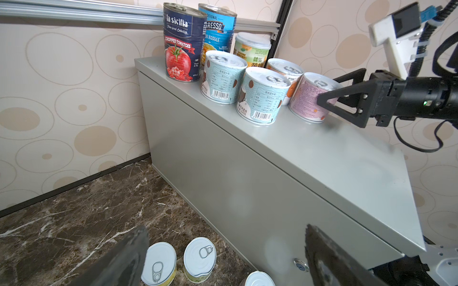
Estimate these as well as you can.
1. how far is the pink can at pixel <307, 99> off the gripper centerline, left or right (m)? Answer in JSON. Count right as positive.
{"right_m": 0.149}
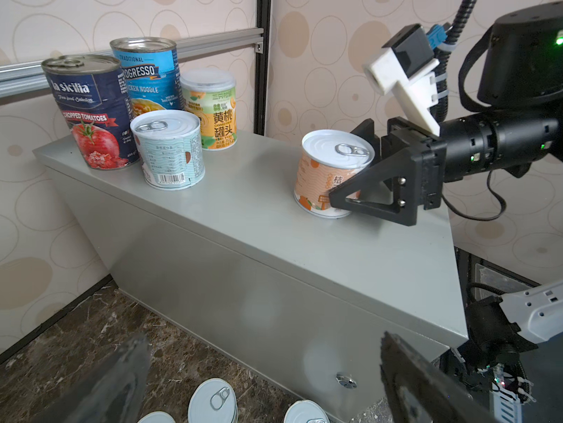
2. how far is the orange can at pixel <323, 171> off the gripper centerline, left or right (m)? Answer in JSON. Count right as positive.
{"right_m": 0.059}
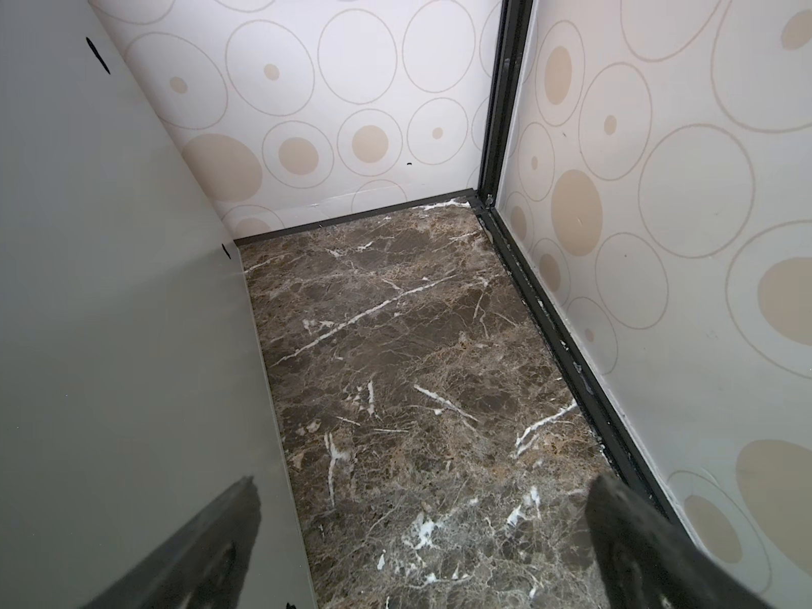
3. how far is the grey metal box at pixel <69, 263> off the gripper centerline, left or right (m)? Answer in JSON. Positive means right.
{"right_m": -0.194}
